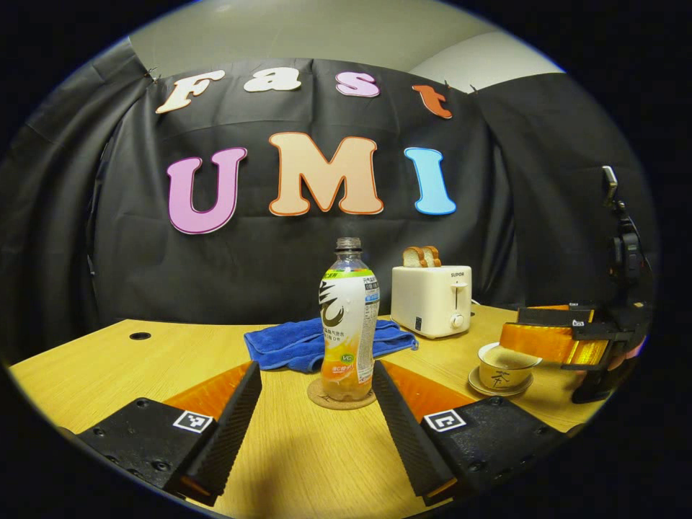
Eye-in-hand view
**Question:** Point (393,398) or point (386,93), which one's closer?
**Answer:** point (393,398)

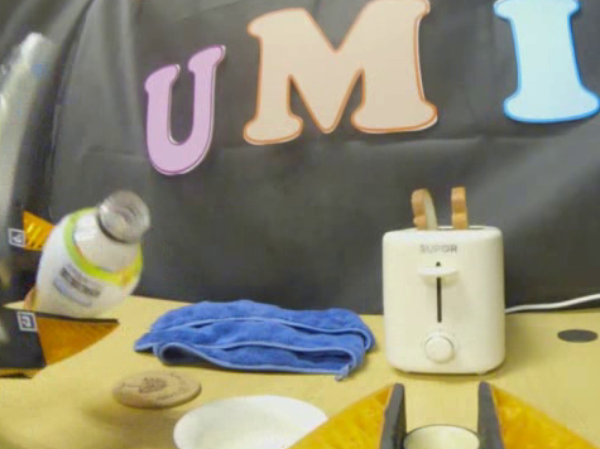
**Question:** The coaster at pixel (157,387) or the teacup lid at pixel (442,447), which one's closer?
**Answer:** teacup lid

